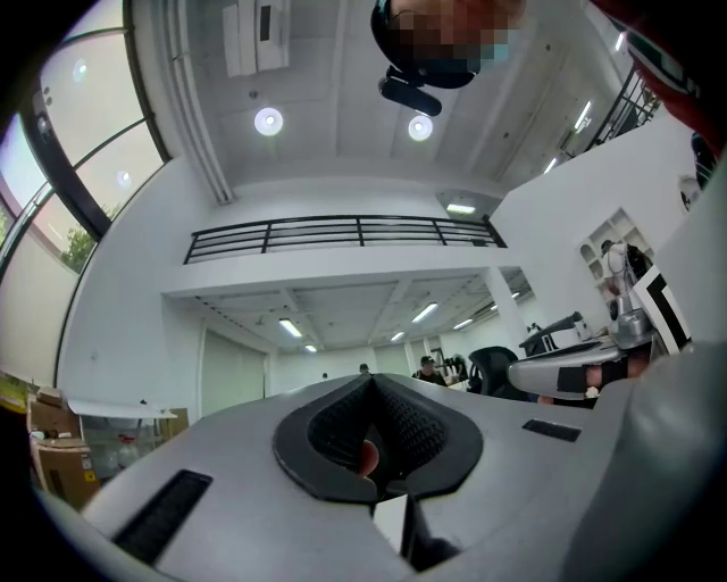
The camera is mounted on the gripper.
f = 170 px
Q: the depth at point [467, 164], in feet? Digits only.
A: 12.9
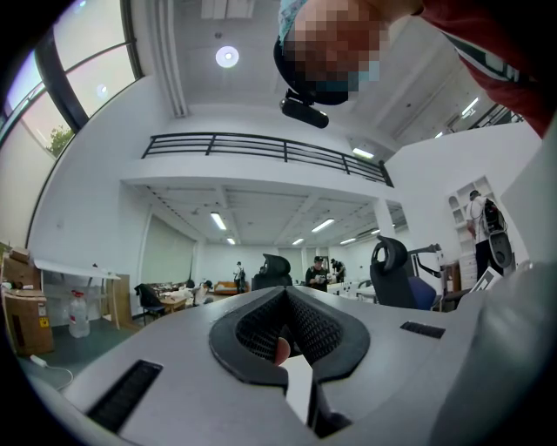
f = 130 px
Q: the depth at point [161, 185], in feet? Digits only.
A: 6.8
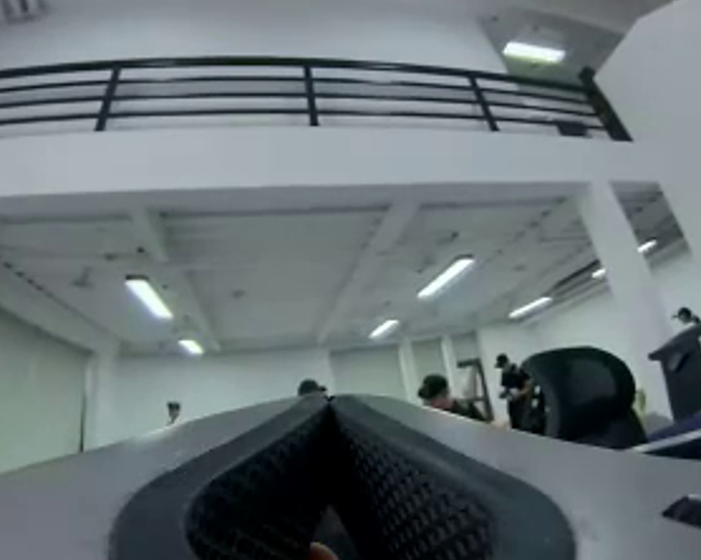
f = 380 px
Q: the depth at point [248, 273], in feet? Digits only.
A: 11.9
